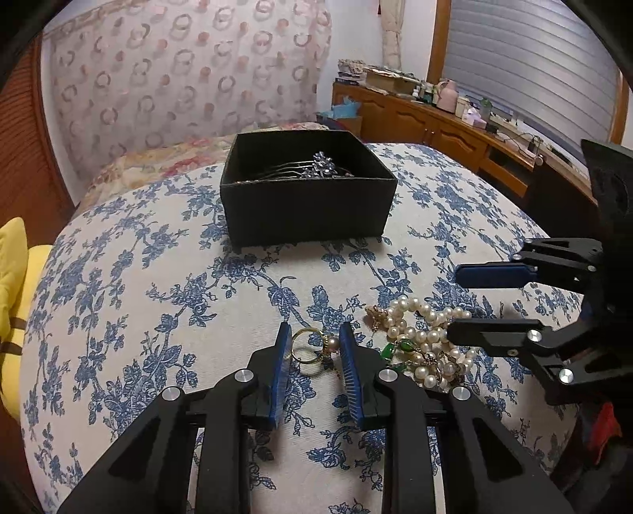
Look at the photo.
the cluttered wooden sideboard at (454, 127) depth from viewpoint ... 105.4 centimeters
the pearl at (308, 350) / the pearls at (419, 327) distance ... 7.4 centimeters
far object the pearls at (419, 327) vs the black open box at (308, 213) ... The black open box
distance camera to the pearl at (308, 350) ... 13.6 centimeters
